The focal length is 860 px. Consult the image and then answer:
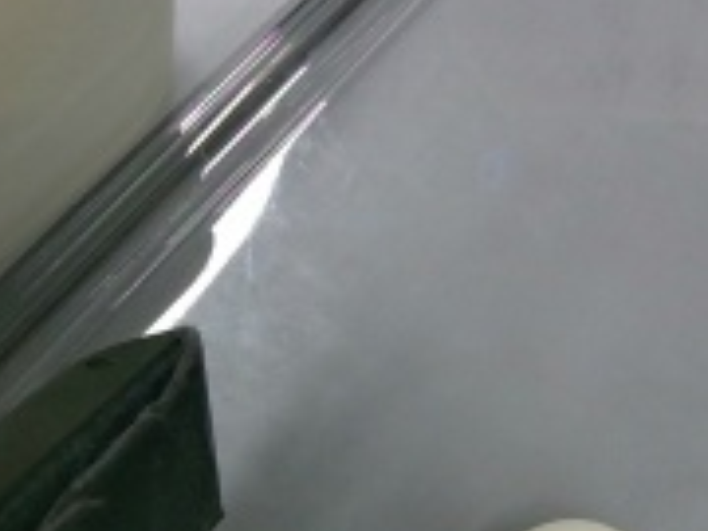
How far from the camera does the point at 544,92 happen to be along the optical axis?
0.17m

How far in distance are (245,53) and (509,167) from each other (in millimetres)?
52

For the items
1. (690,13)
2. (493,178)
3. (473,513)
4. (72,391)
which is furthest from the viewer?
(690,13)

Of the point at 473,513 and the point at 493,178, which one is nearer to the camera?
the point at 473,513

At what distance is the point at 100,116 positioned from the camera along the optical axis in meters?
0.13

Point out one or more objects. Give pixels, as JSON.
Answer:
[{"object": "clear plastic tray", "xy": [706, 92]}]

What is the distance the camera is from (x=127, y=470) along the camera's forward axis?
0.08 meters

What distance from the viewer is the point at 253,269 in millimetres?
149

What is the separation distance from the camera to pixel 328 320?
0.15 m

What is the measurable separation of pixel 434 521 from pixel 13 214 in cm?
7.8

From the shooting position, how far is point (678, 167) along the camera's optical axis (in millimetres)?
168

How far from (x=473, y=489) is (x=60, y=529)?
0.09 meters

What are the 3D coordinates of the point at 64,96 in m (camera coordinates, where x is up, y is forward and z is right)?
(0.021, 0.119, -0.036)

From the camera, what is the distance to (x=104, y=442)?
7.4cm

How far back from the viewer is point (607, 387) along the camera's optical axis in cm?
15.0

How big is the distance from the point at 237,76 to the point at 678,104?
0.09 metres

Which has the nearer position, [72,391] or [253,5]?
[72,391]

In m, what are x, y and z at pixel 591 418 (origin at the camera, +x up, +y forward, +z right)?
(-0.028, 0.148, 0.043)
